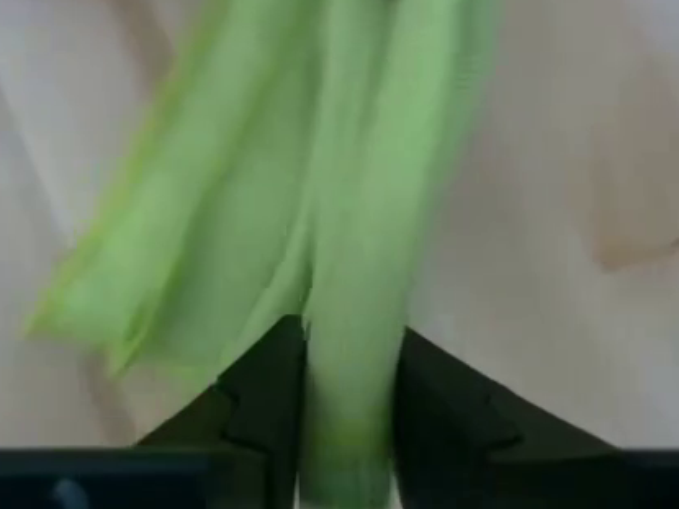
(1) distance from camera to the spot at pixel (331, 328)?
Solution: about 92mm
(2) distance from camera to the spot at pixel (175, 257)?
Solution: about 126mm
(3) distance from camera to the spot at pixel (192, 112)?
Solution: about 128mm
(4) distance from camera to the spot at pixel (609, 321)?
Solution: about 156mm
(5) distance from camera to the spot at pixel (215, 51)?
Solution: about 131mm
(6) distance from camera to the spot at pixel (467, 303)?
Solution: about 145mm
